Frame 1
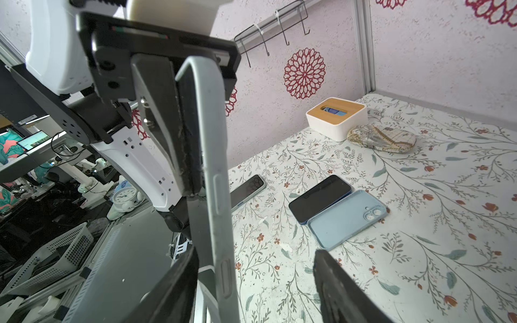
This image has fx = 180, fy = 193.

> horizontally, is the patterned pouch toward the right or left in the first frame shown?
right
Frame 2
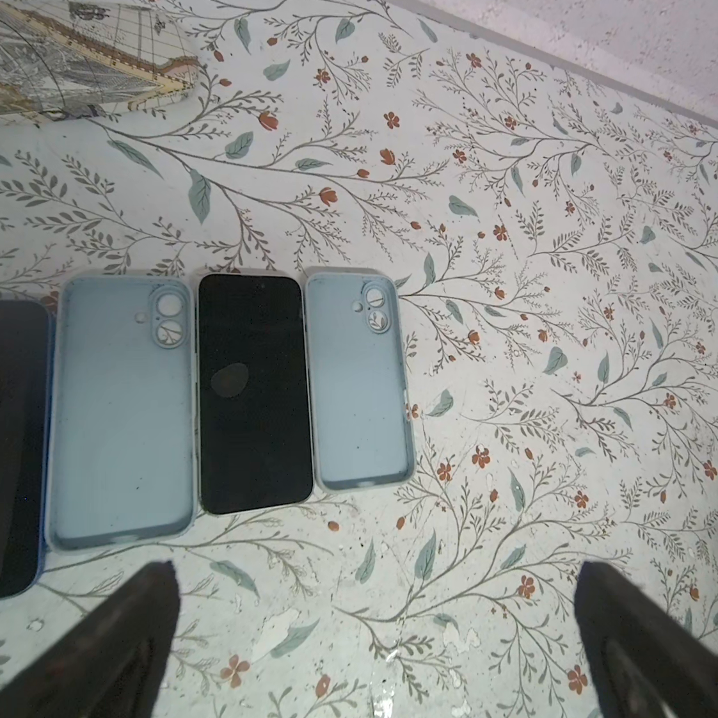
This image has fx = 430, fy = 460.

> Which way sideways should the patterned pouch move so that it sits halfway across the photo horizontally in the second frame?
right
